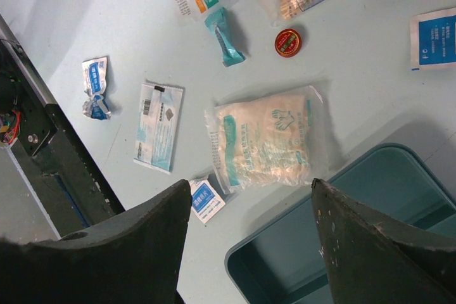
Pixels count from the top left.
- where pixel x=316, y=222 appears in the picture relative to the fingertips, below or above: Below.
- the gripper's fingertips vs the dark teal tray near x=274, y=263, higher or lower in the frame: Higher.
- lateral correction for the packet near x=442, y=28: Right: 15.6 centimetres.
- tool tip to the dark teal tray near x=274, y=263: 18.1 centimetres.
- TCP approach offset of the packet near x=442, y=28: 13.6 centimetres.
